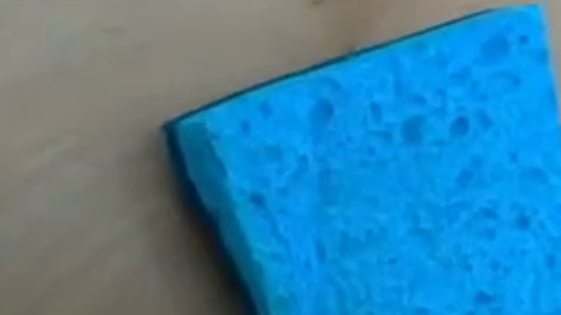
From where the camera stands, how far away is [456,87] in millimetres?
102

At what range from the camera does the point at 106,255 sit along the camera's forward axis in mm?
76

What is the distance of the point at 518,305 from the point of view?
110 mm

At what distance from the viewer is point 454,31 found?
0.10 m

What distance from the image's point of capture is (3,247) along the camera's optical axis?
0.07 meters

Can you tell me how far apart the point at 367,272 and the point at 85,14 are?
5.0cm

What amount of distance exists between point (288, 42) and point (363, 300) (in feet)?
0.12

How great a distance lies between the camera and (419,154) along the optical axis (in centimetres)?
10.0

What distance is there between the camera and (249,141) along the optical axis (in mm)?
85

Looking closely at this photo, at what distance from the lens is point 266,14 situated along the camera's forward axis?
88mm

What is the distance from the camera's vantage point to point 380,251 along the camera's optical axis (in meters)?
0.10

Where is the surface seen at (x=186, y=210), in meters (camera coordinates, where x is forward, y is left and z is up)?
(0.082, 0.011, -0.006)

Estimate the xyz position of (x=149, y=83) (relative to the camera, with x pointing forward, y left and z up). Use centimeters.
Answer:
(7.9, 1.5, 0.8)

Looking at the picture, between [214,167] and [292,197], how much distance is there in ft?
0.04

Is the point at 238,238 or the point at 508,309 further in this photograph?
the point at 508,309

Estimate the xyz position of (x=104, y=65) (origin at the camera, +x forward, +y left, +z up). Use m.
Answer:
(0.076, 0.019, 0.010)

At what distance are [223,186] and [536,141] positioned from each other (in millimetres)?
52

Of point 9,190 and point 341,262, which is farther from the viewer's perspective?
point 341,262

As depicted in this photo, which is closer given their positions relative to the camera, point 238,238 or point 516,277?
point 238,238
